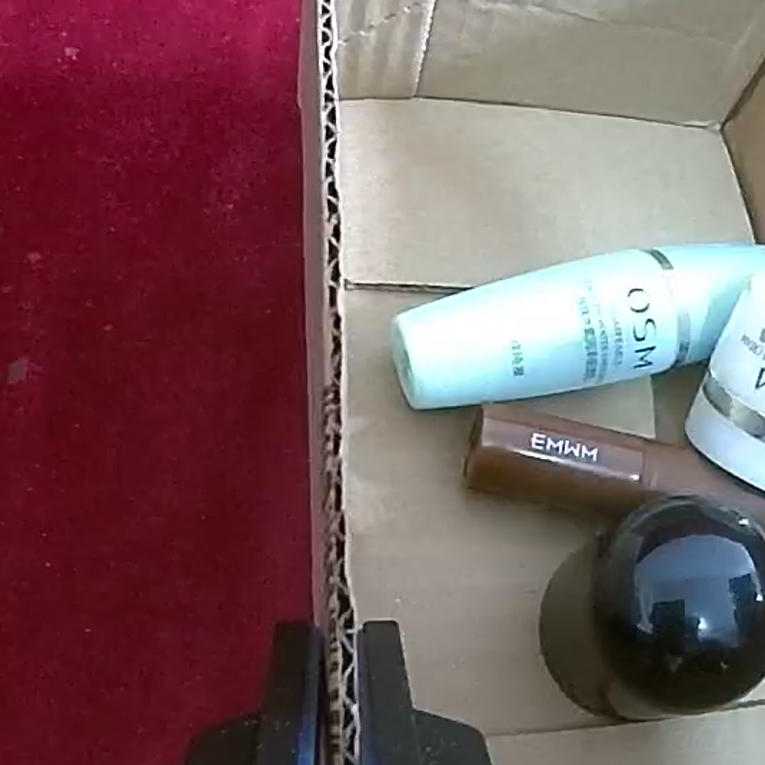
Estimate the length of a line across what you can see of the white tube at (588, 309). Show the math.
Physical span ≈ 2.4 cm
Endpoints: (578, 261), (603, 383)
Span in the image = sqrt((603 - 578)^2 + (383 - 261)^2) = 125 px
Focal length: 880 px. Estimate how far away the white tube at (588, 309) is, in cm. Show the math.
Depth = focal length * physical span / span in the image = 880 * 2.4 / 125 = 16.9 cm
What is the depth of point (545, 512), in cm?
16.9
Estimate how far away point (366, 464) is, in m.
0.17
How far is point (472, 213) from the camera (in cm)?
19.4
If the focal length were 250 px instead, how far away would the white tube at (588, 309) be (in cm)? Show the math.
Depth = focal length * physical span / span in the image = 250 * 2.4 / 125 = 4.8 cm
